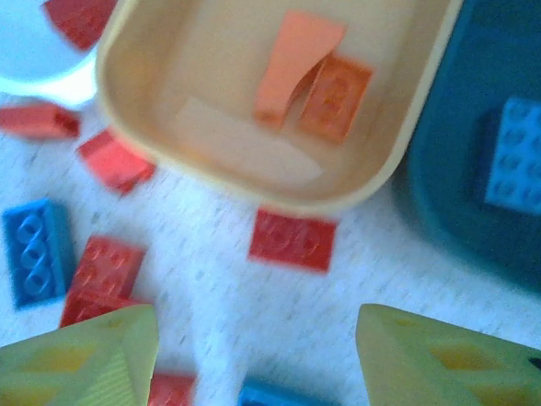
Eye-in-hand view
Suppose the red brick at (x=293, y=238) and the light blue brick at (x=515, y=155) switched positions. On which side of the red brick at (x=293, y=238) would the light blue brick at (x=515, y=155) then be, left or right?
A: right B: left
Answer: B: left
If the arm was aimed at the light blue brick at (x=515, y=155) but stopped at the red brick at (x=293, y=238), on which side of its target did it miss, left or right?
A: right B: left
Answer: B: left
